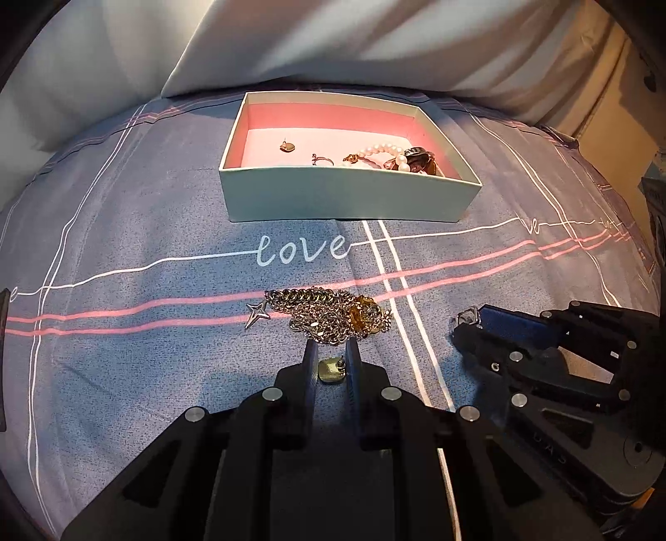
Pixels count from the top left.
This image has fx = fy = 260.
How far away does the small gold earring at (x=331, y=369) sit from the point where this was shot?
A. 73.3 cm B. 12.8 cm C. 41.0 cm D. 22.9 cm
B
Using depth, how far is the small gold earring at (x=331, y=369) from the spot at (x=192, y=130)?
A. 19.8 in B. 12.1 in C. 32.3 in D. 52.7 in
B
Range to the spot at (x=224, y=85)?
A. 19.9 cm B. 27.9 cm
B
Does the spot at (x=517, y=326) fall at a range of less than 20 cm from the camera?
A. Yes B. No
A
